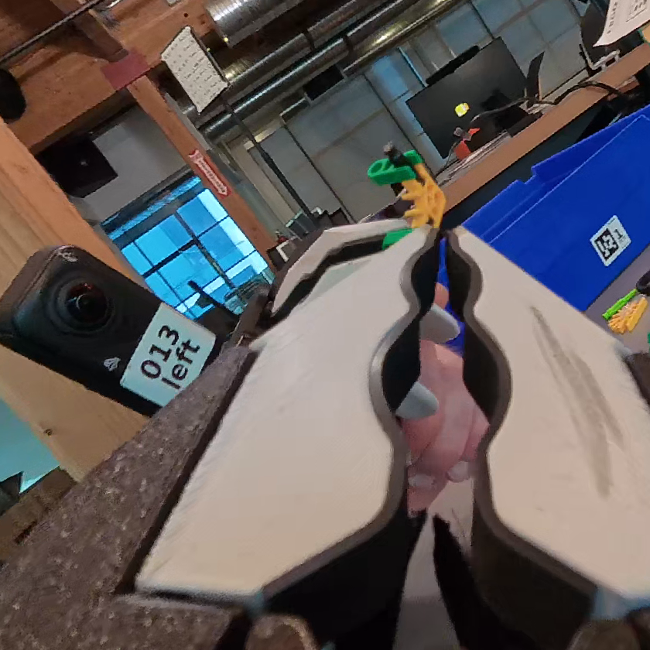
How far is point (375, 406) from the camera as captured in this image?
3.39 inches

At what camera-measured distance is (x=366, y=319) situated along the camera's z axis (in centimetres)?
10.3

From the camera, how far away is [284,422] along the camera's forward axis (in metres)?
0.09

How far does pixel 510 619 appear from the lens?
0.07 m

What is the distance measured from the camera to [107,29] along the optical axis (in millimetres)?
4920

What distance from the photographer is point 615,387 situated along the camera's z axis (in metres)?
0.08

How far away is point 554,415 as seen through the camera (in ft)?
0.26
